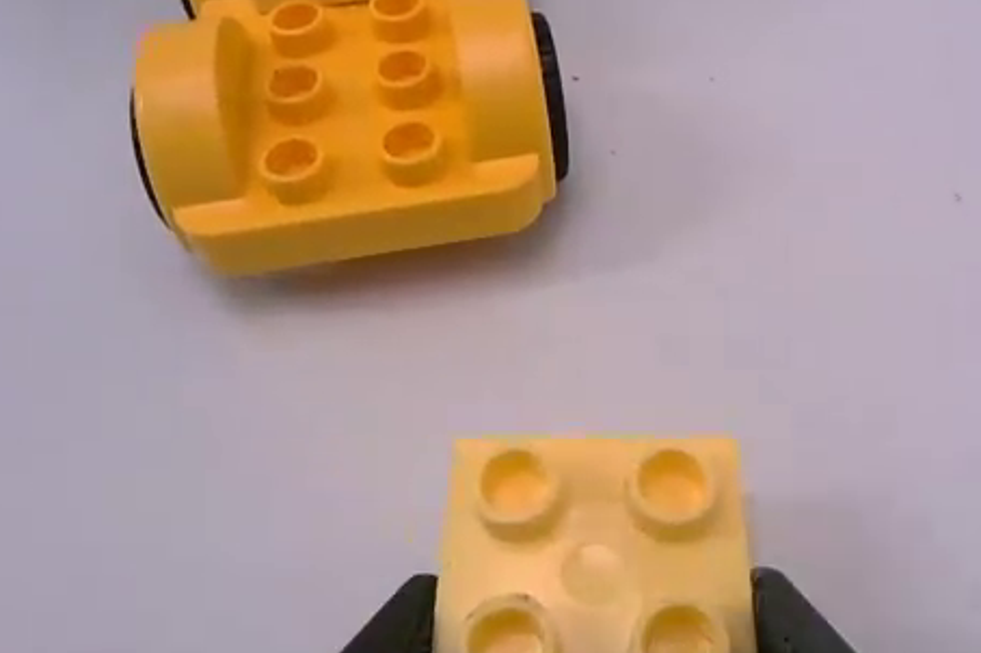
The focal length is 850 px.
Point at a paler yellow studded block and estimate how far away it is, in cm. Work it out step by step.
Location: (593, 651)
Edge pixels: (437, 629), (753, 629)
Apparent span = 753 - 437 = 316 px
Real span ≈ 3.0 cm
Distance = focal length · real span / apparent span = 850 · 3.0 / 316 = 8.1 cm
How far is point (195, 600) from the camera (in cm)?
10.4
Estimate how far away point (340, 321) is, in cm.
12.7
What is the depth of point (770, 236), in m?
0.13
